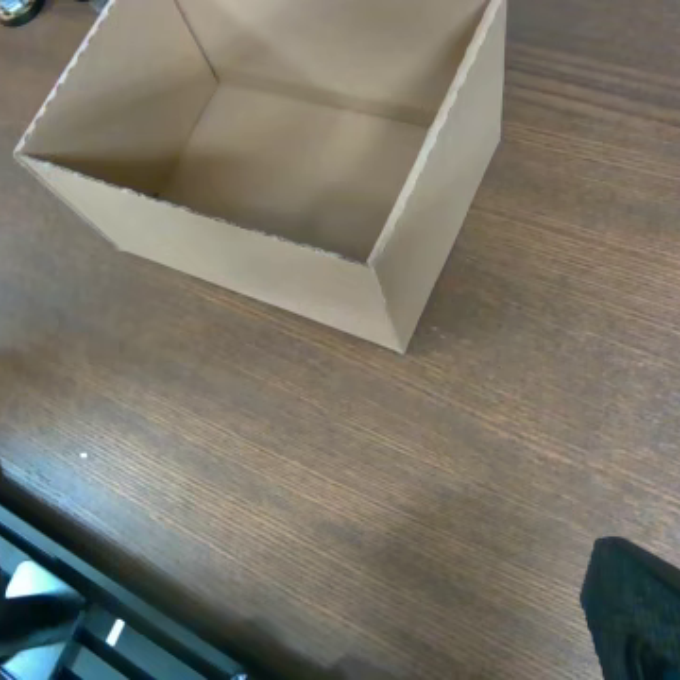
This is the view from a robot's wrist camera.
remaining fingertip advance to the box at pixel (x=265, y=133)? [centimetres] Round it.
Approximately 33 cm
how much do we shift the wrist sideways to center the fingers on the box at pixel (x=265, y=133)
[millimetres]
Left 21 mm
